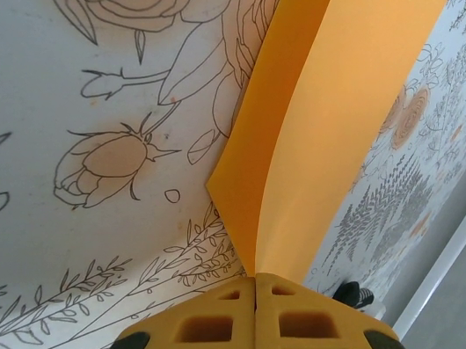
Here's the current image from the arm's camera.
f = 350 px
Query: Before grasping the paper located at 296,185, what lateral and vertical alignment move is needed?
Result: 1.3 cm right; 1.8 cm up
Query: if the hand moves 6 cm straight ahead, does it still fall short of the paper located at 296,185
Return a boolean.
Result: false
